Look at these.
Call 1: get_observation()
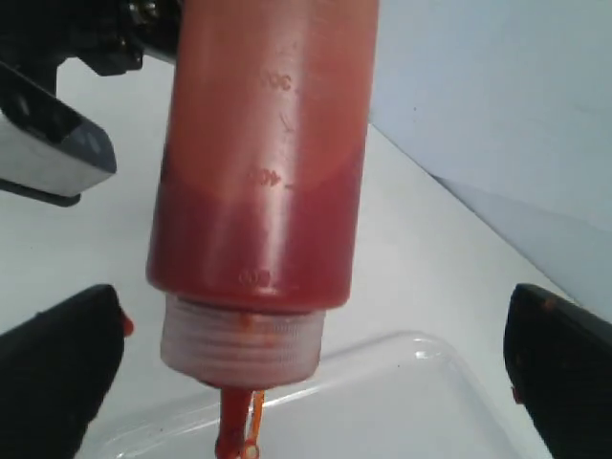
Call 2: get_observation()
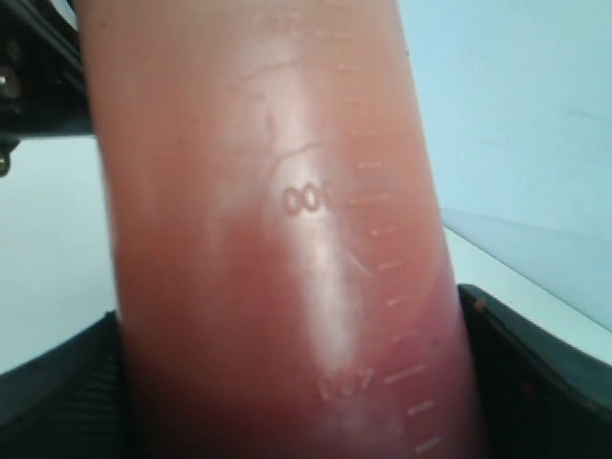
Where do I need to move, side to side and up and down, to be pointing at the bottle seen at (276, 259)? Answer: left: 0.7 cm, up: 3.9 cm
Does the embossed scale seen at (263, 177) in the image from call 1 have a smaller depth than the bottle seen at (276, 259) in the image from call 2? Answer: no
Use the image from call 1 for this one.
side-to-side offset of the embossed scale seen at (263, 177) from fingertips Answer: left: 1.2 cm
